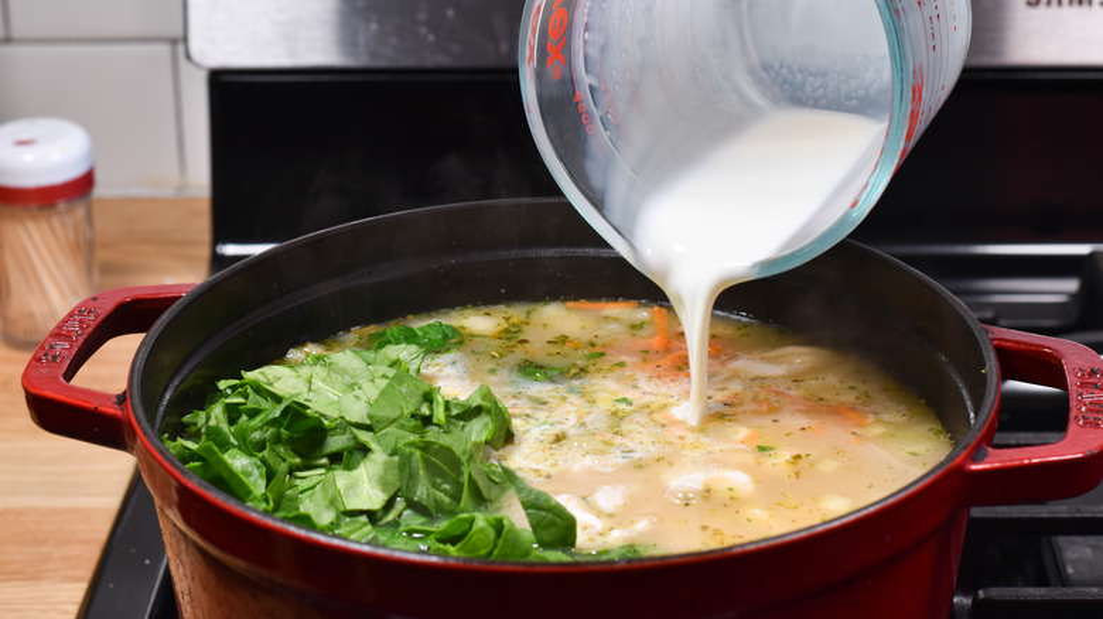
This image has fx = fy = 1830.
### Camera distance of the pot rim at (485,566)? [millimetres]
451

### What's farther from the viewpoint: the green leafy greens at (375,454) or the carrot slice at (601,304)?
carrot slice

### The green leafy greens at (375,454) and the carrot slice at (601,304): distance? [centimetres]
17.9

